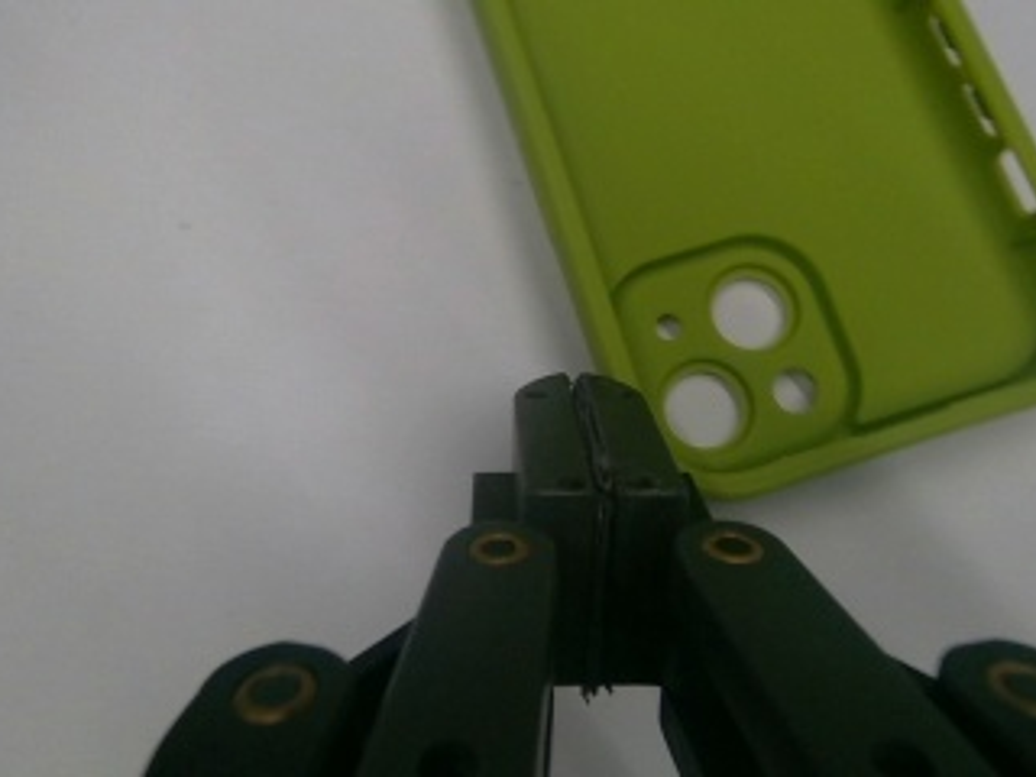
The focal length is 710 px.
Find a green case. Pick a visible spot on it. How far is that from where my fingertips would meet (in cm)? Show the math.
Where the fingertips would meet: at (569, 429), depth ≈ 11.2 cm
Green case: at (836, 283), depth ≈ 11.8 cm
Forward = object depth − fingertip depth = 11.8 − 11.2 = 0.6 cm
Right of the fingertips ≈ 4.5 cm
Down from the fingertips ≈ -2.4 cm
Straight-line distance = √(forward² + right² + down²) = √(0.6² + 4.5² + (-2.4)²) = 5.1 cm
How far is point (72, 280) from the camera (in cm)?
12.2
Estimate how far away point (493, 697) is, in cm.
4.9
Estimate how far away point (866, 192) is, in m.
0.121
